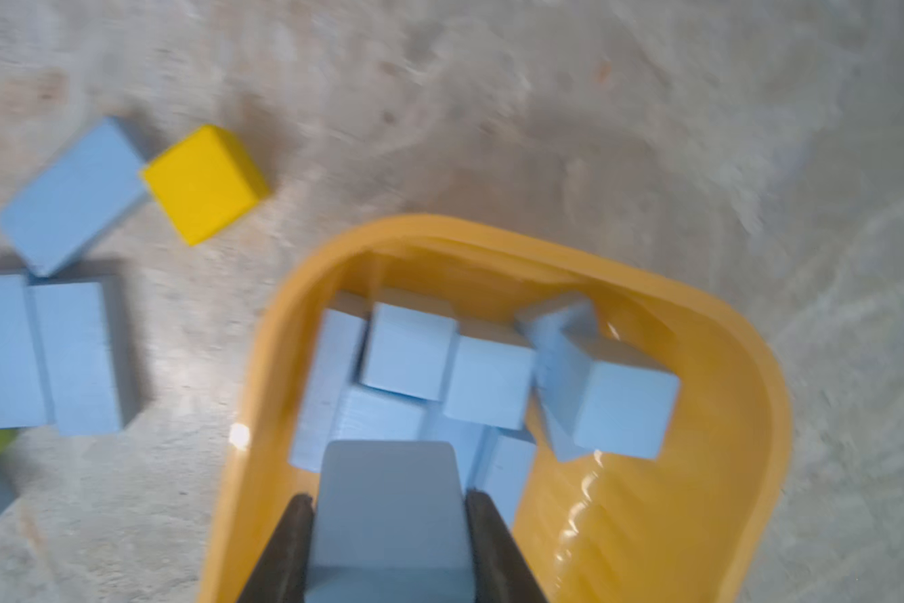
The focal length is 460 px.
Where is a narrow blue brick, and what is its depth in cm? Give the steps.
Position in the image: (87, 190)
Edge pixels: (16, 249), (137, 148)
Span in pixels = √((137 - 16)² + (249 - 148)²) = 158 px
Physical span ≈ 6.3 cm
Distance from the camera = focal length × physical span / span in pixels = 460 × 6.3 / 158 = 18.3 cm
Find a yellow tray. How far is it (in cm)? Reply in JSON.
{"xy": [638, 535], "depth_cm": 18.2}
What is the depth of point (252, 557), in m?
0.186
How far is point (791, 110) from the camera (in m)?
0.187
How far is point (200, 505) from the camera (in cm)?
21.2
